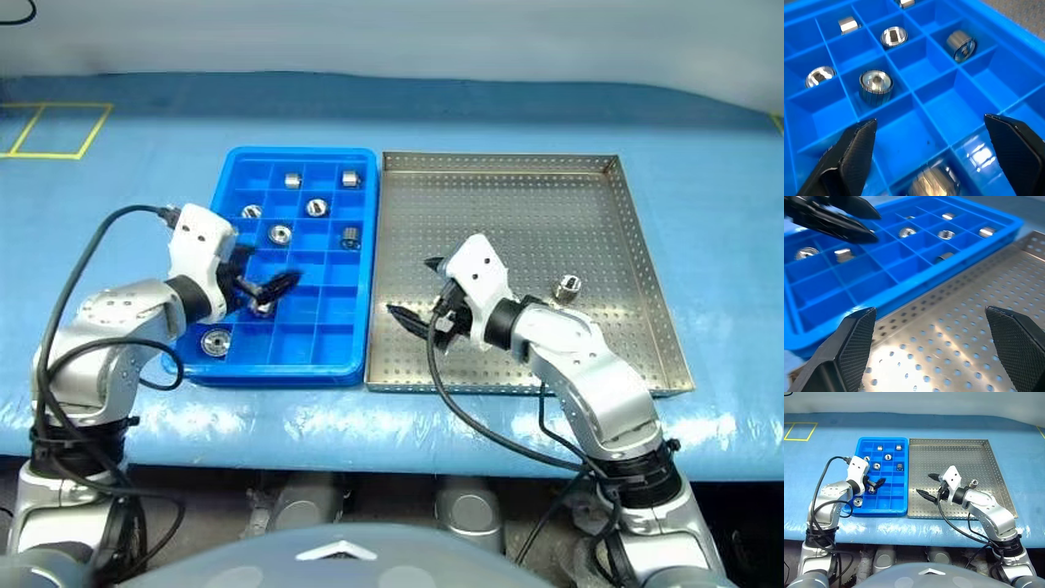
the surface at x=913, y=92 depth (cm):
15
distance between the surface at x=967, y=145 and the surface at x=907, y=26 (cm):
15
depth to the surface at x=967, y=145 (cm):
14
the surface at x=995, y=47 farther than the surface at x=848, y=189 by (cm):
10
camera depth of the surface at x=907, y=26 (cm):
20
